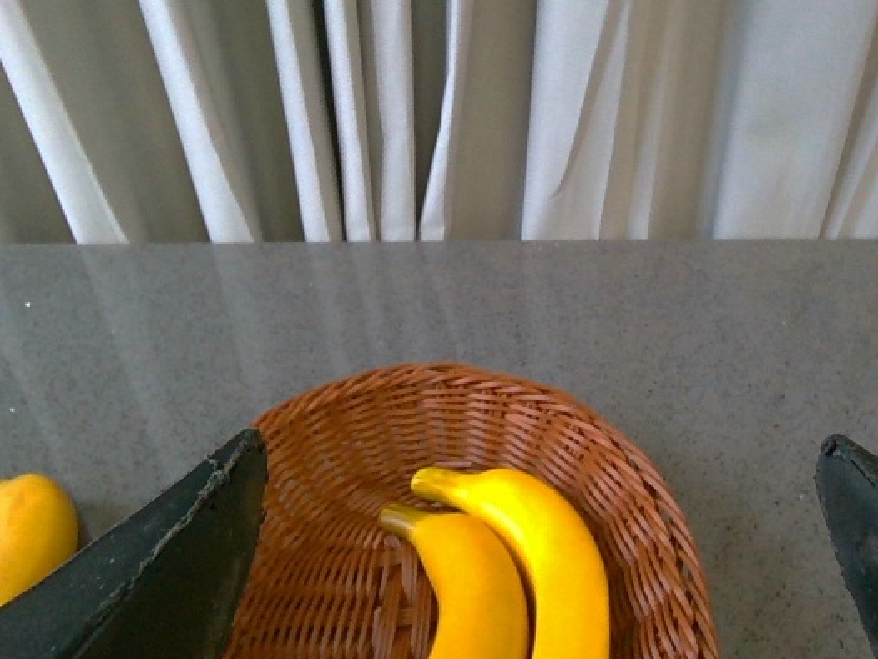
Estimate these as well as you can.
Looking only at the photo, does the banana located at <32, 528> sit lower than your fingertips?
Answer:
yes
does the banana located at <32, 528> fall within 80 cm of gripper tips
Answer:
yes
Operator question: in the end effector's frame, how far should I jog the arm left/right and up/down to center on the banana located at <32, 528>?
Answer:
left by 23.9 cm, down by 19.6 cm
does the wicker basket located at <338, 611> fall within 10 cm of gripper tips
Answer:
no
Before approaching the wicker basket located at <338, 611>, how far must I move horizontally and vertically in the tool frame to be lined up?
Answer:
left by 8.0 cm, down by 21.7 cm
